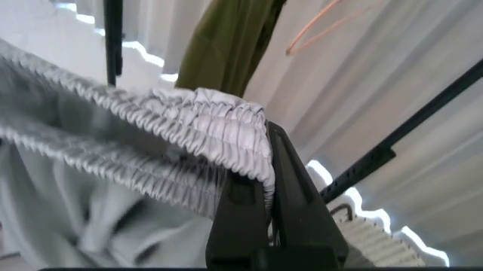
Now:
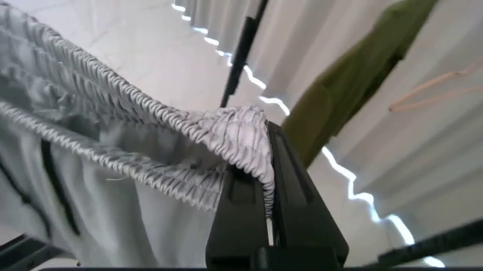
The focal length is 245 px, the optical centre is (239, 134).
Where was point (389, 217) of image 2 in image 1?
[310, 164]
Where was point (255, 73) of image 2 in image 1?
[149, 49]
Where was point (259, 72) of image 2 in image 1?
[153, 47]
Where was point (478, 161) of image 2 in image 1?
[365, 96]
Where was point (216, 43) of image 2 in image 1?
[92, 20]
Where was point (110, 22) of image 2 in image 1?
out of view
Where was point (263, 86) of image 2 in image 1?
[161, 63]
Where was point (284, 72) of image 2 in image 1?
[180, 43]
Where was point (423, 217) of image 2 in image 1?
[334, 155]
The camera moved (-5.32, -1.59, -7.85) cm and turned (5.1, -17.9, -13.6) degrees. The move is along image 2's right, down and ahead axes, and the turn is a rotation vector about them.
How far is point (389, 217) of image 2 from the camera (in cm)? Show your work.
Same point in image 1: (310, 164)
Lens distortion: small
Corrected for the turn = (310, 164) rotated by (-5.1, 17.9, 13.6) degrees = (392, 222)
Parallax in y = 222 - 217 = 5 px, too small to triangulate
Depth ≈ 127.1 cm
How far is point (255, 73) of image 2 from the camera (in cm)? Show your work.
Same point in image 1: (149, 49)
Lens distortion: small
Corrected for the turn = (149, 49) rotated by (-5.1, 17.9, 13.6) degrees = (248, 68)
Parallax in x = 248 - 255 = -7 px, too small to triangulate
Depth ≈ 175.1 cm
